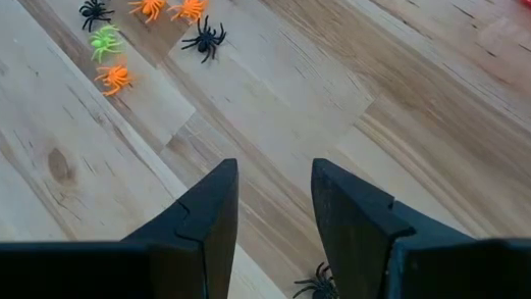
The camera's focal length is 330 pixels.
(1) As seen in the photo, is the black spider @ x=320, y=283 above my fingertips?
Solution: No.
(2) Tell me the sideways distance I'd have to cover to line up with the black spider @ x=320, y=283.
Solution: Right 0.032m.
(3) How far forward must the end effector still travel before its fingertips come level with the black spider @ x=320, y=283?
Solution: 0.054m.
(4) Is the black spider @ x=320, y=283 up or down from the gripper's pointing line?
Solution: Down.
